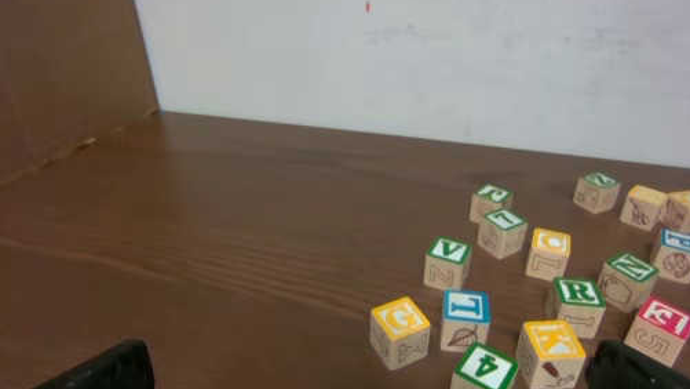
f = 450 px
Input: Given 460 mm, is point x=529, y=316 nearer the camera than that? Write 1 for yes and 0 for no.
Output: 1
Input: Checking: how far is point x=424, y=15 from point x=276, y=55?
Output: approx. 214 mm
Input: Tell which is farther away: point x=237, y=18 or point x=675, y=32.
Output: point x=237, y=18
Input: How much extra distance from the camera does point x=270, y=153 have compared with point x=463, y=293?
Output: approx. 280 mm
